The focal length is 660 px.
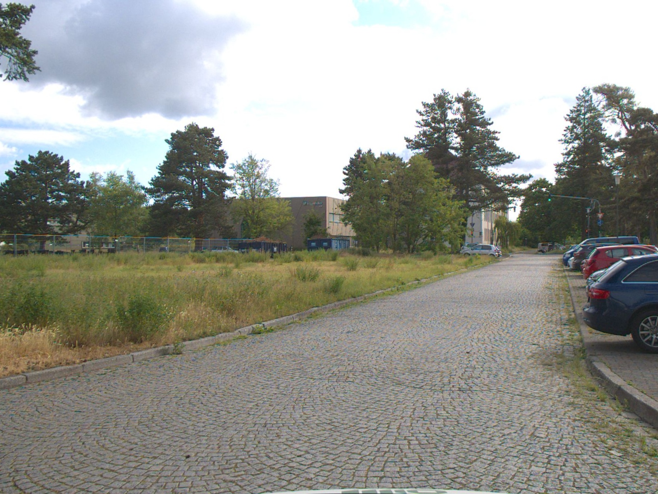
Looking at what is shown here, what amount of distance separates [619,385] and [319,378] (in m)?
3.39

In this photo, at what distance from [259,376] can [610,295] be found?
5511 millimetres

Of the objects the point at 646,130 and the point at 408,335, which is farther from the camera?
the point at 646,130

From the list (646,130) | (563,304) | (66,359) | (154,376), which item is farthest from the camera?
(646,130)

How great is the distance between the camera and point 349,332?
1216 cm

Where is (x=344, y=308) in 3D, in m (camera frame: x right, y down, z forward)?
(0.40, 1.55, 17.73)

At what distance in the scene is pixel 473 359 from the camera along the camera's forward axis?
29.8 ft

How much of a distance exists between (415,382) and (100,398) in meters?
3.41

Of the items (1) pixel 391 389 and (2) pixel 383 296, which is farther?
(2) pixel 383 296

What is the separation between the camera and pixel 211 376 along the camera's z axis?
8.05 m

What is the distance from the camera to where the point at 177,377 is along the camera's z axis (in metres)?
8.09

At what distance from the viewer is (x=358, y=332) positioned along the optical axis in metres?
12.0

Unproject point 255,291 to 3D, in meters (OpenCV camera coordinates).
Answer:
(-1.69, 0.97, 15.37)

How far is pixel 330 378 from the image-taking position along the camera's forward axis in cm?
795

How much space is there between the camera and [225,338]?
38.8 ft

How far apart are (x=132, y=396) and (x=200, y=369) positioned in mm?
1728

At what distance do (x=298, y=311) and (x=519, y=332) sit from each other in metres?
5.44

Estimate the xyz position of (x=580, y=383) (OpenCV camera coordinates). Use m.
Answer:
(2.93, 1.52, 7.61)

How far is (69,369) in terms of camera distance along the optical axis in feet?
28.5

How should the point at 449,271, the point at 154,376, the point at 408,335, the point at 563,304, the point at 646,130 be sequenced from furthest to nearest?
the point at 646,130, the point at 449,271, the point at 563,304, the point at 408,335, the point at 154,376

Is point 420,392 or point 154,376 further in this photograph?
point 154,376

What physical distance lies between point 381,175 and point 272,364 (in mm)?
59439

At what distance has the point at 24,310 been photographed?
11.7m
